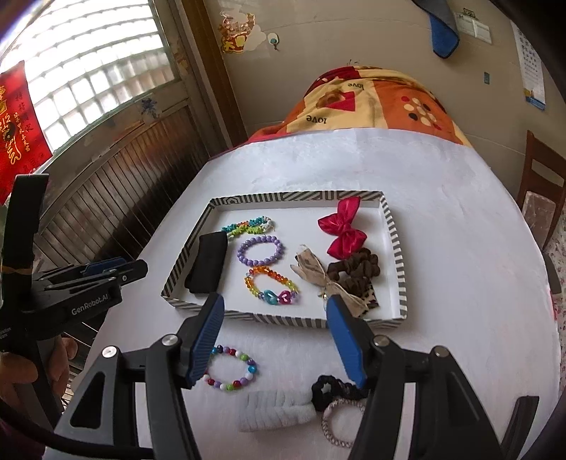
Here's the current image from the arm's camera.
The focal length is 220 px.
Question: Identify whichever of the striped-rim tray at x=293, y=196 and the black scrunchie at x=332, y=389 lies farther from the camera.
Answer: The striped-rim tray

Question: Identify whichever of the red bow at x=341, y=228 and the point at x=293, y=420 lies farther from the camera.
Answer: The red bow at x=341, y=228

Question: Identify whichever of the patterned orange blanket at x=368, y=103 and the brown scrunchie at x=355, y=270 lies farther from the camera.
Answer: The patterned orange blanket

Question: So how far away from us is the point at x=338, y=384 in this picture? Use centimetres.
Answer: 17.8 cm

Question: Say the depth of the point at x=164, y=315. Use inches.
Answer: 11.9 in

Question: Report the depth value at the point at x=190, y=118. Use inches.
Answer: 24.4 in

